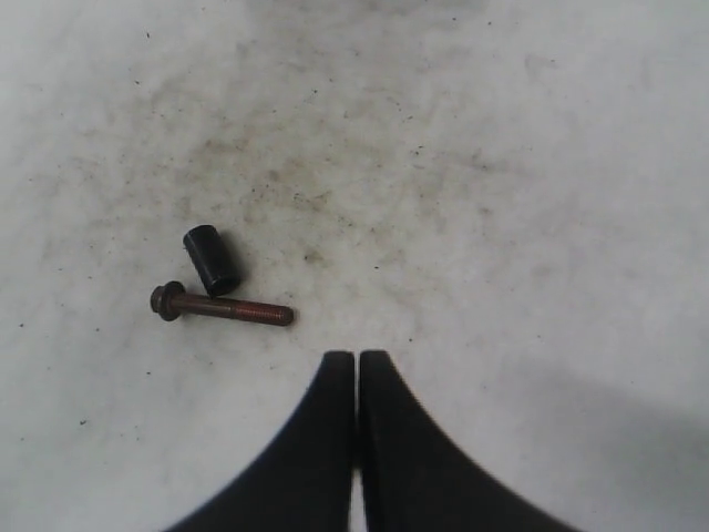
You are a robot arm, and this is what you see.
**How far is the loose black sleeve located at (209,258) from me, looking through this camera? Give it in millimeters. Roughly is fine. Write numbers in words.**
Two hundred seventy-one millimetres.

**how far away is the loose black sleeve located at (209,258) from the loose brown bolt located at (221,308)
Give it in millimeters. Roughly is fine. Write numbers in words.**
Twenty-six millimetres.

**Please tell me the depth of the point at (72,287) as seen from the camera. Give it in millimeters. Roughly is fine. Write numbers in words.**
Three hundred eighteen millimetres.

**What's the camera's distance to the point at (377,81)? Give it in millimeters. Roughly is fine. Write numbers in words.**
Two hundred seventy-eight millimetres.

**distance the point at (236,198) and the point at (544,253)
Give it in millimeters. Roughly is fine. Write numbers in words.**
One hundred fifty-nine millimetres.

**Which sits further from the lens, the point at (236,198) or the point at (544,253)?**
The point at (236,198).

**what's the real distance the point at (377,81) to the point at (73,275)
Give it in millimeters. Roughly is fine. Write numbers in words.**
Two hundred eight millimetres.

